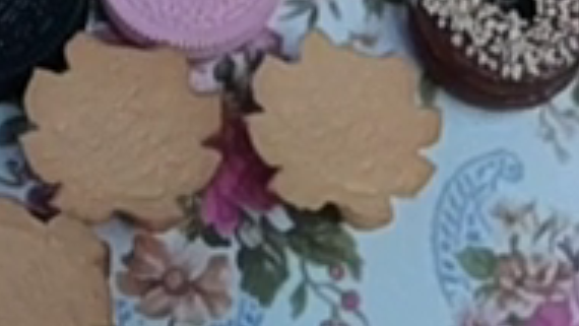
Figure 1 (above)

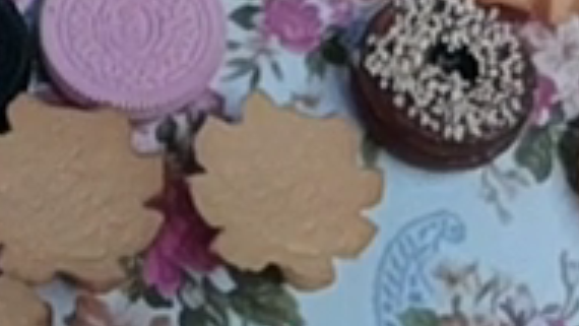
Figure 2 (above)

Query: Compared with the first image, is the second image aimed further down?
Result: no
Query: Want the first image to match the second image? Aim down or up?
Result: up
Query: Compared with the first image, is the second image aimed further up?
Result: yes
